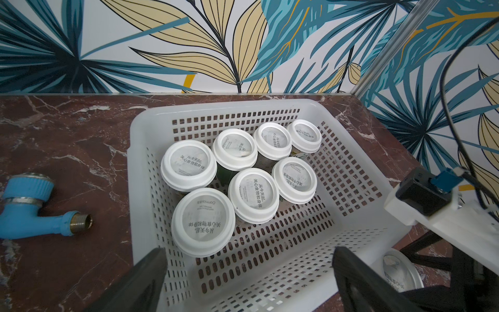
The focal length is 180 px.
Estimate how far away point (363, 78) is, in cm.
70.2
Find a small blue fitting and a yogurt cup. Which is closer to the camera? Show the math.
Small blue fitting: at (446, 181), depth ≈ 17.0 cm
Yogurt cup: at (203, 218), depth ≈ 20.5 cm
Compare the depths: 17.0 < 20.5
Closer to the camera: small blue fitting
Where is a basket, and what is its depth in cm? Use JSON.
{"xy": [271, 271], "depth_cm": 25.1}
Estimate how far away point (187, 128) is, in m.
0.275
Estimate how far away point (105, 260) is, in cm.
21.9
